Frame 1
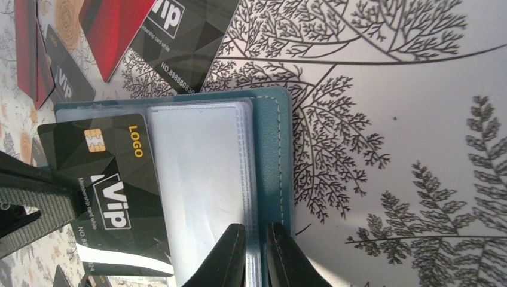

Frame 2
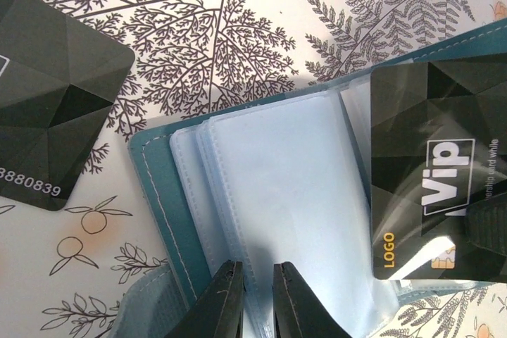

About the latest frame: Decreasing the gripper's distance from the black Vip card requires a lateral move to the right.
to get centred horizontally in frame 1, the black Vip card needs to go right.
